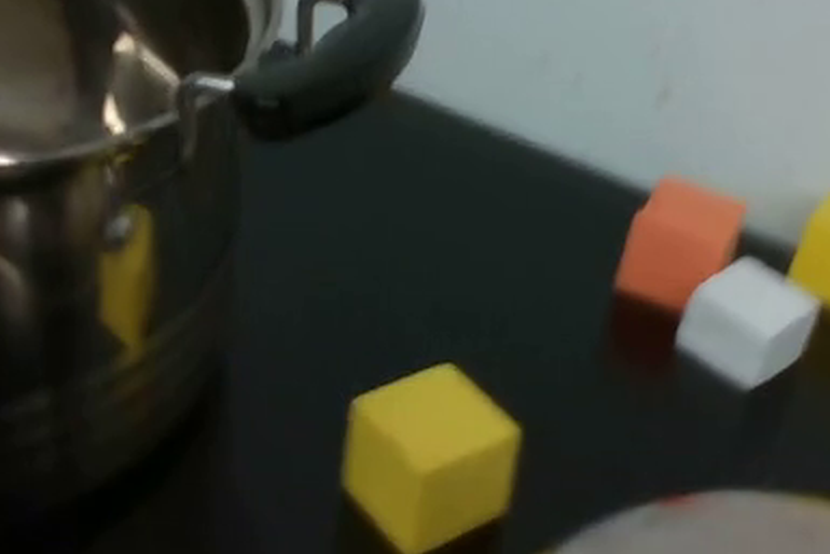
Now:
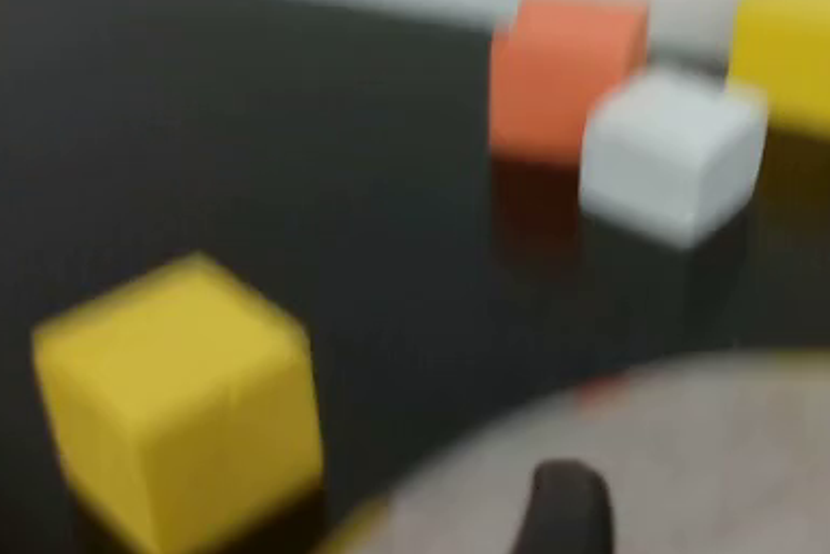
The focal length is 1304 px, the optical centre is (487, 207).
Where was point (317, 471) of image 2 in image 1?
[502, 512]
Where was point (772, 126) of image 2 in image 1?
[821, 315]
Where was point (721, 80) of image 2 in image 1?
[787, 269]
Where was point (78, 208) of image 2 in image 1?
[330, 286]
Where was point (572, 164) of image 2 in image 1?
[675, 315]
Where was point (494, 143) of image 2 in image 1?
[620, 285]
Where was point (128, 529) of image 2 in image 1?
[390, 525]
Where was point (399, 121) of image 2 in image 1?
[550, 254]
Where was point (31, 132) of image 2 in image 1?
[290, 217]
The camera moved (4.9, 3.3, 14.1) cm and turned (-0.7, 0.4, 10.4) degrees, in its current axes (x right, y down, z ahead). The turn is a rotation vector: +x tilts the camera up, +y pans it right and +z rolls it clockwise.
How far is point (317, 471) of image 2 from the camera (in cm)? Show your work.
Same point in image 1: (502, 512)
Lens distortion: small
Without the rotation = (502, 512) rotated by (0.7, -0.4, -10.4) degrees = (546, 488)
Shift in x = 546 - 317 = 229 px
Pixels from centre = 546 - 487 = 59 px
Depth = (focal length · move right - pixels from centre · move ahead) / shift = (1304 · 4.9 - 59 · 14.1) / 229 = (6389.6 - 831.9) / 229 = 5557.7 / 229 = 24.3 cm
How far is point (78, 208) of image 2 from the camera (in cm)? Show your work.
Same point in image 1: (330, 286)
Lens distortion: small
Without the rotation = (330, 286) rotated by (0.7, -0.4, -10.4) degrees = (336, 298)
Shift in x = 336 - 78 = 258 px
Pixels from centre = 336 - 487 = -151 px
Depth = (focal length · move right - pixels from centre · move ahead) / shift = (1304 · 4.9 - (-151) · 14.1) / 258 = (6389.6 - (-2129.1)) / 258 = 8518.7 / 258 = 33.0 cm
